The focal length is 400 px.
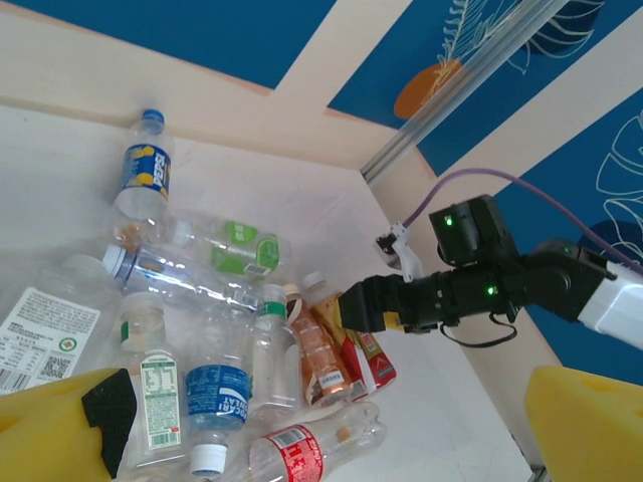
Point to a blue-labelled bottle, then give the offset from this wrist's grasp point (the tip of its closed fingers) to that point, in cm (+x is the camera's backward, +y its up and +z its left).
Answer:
(216, 397), offset (-26.7, -10.9, 9.8)

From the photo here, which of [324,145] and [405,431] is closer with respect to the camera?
[405,431]

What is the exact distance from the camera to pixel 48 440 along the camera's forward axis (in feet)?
0.22

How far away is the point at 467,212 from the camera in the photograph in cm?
41.7

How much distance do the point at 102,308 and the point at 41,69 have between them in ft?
1.01

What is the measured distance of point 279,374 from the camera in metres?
0.43

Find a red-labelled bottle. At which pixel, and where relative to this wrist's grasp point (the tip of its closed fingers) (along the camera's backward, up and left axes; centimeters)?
[301, 447], offset (-29.0, -16.7, 2.1)

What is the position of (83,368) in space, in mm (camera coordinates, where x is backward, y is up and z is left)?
(-318, -104, 194)

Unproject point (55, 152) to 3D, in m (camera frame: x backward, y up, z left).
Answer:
(-0.474, 0.107, 0.323)

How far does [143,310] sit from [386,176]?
728 millimetres

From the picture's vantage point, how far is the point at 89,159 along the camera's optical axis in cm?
49.8

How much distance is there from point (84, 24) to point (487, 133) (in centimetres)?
72.1

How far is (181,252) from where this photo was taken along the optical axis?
1.575 feet

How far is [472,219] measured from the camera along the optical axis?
416 mm

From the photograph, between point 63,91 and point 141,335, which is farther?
point 63,91

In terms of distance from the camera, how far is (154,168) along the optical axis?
475 millimetres

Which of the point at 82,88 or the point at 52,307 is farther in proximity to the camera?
the point at 82,88

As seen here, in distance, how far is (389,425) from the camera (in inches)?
21.75

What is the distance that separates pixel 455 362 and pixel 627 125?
0.51m
